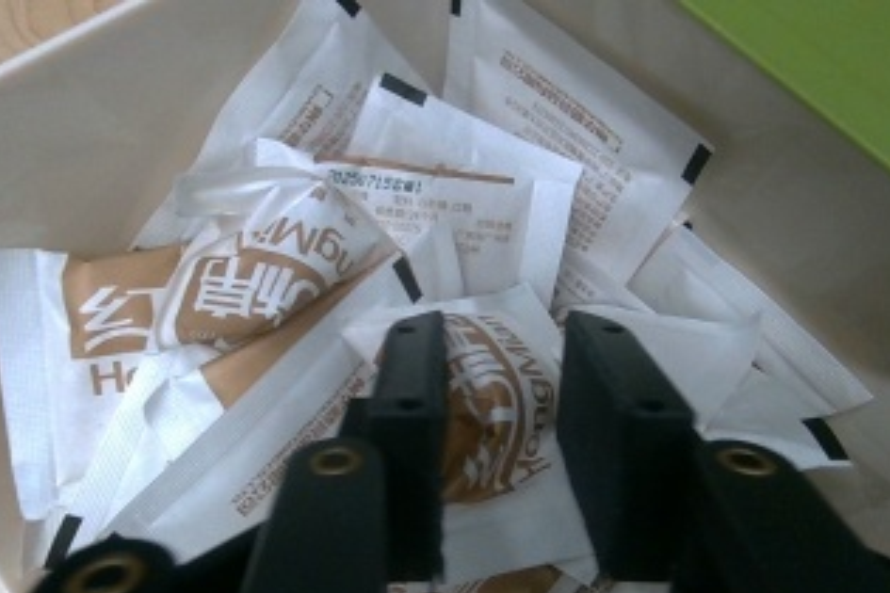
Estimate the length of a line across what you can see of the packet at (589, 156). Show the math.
Physical span ≈ 6.5 cm
Opposite edges: (450, 48), (669, 218)
Apparent span = √((669 − 450)² + (218 − 48)²) = 277 px
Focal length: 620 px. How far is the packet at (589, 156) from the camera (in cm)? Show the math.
Depth = focal length × physical span ÷ apparent span = 620 × 6.5 ÷ 277 = 14.5 cm
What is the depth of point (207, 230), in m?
0.12
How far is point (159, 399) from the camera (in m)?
0.11
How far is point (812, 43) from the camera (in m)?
0.09
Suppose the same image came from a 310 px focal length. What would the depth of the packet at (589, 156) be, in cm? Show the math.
Depth = focal length × physical span ÷ apparent span = 310 × 6.5 ÷ 277 = 7.3 cm
